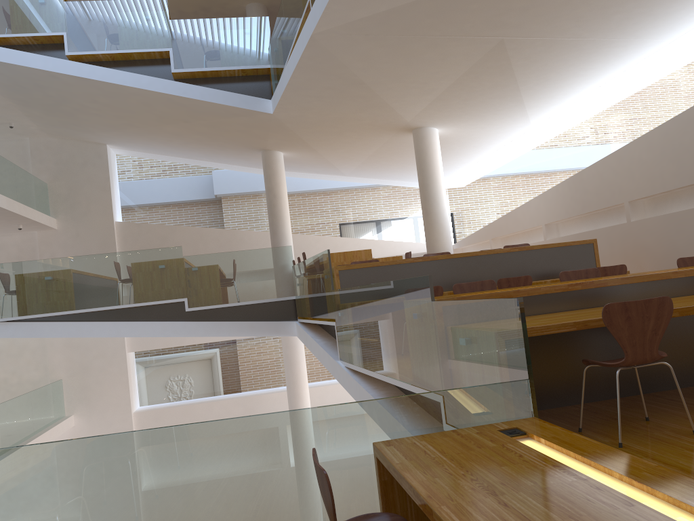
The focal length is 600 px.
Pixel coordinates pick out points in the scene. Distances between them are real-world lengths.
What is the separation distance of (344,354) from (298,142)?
571cm

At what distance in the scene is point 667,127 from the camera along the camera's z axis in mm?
6858

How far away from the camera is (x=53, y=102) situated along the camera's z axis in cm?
1031

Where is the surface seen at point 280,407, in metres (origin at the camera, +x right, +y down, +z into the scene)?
(-1.48, 3.24, 13.29)

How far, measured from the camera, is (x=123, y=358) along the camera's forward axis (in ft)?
41.7

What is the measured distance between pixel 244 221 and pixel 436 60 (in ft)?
25.3

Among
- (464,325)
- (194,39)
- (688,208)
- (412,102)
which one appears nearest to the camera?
(464,325)

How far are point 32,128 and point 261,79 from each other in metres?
5.70

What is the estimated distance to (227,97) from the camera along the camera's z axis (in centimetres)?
914

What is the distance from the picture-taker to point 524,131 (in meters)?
10.1

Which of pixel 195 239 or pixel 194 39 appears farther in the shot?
pixel 195 239

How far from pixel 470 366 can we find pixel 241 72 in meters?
7.29

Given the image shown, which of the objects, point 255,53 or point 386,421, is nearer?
point 386,421

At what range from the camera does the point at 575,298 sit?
13.2ft

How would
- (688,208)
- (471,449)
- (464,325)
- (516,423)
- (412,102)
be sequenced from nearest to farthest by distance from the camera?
1. (471,449)
2. (516,423)
3. (464,325)
4. (688,208)
5. (412,102)

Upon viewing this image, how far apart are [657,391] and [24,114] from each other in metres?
11.5

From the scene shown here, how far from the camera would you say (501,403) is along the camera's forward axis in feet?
9.00

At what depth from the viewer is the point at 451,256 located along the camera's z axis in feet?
22.4

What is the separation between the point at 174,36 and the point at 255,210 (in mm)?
5222

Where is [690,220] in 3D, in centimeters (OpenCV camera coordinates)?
(380, -44, 666)

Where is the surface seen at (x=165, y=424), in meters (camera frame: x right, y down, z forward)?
(-3.88, 3.51, 12.88)

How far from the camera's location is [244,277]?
8961mm

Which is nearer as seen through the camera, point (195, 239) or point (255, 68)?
point (255, 68)
